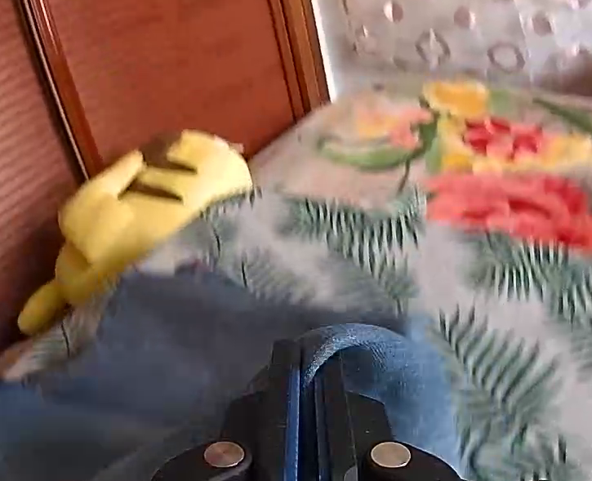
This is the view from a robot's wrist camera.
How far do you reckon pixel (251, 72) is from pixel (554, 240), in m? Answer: ~0.86 m
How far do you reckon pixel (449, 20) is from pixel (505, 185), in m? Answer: ~1.34 m
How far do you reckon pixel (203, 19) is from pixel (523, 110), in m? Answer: ~0.89 m
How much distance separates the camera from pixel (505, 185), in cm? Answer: I'd estimate 104 cm.
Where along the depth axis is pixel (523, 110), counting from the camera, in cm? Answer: 133 cm or so.
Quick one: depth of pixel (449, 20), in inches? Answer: 81 in.
